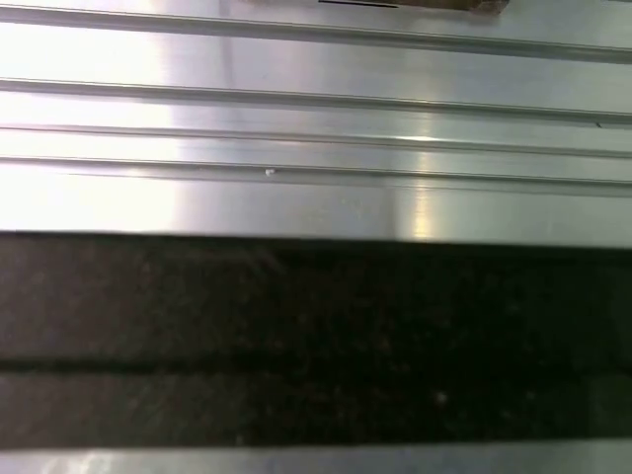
The estimated depth of pixel 302,125 from the camera is 0.209 m.
The range from the camera to pixel 226,100 is 0.205 m.
In this image, the depth of pixel 437,89 is roughly 0.215 m.
Seen from the camera, pixel 521,209 lies at a depth of 0.213 m.
Of pixel 157,429 and pixel 259,32, the shallower in depth is pixel 157,429.
From the lens, pixel 617,180 is about 0.223 m away.
